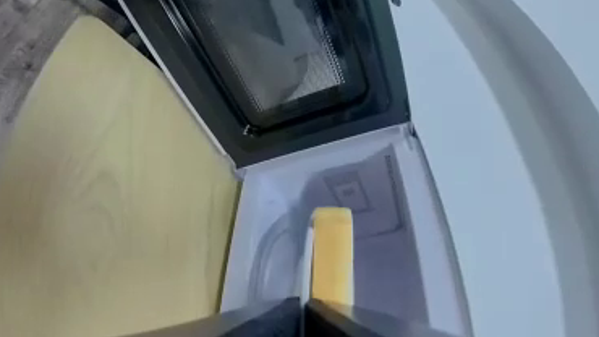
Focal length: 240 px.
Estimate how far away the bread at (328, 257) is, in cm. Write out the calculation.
True span ≈ 2.2 cm
Edge pixels: (311, 257), (353, 257)
Apparent span = 353 - 311 = 42 px
Distance = focal length × true span / apparent span = 240 × 2.2 / 42 = 12.6 cm
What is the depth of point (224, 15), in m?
0.215
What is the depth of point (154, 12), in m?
0.201
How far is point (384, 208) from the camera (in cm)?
44.1
